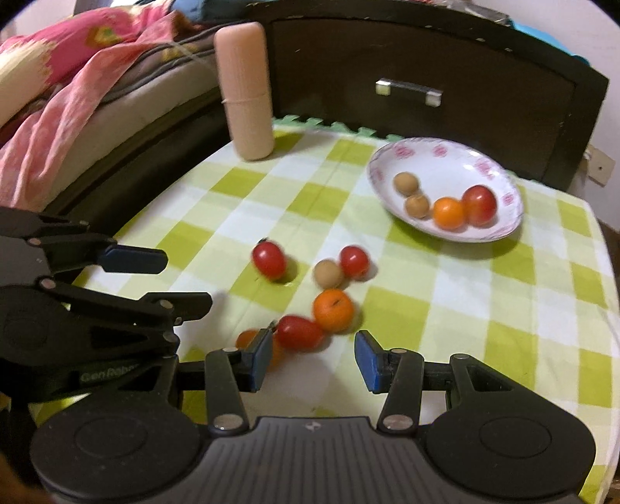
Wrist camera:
Relative to the spot at pixel 538,254, the spot at pixel 362,39 is further back by 5.6 centimetres.
The distance between the lens and the spot at pixel 480,160 is 30.8 centimetres.
The spot at pixel 219,281 appears at a camera distance of 25.6 centimetres.
Of the spot at pixel 483,60 and the spot at pixel 282,466, the more distant from the viewpoint is the spot at pixel 483,60.
The spot at pixel 104,93 sits 23.4 centimetres from the camera.
The distance of the spot at pixel 104,93 from the spot at pixel 219,281 is about 28.3 centimetres.
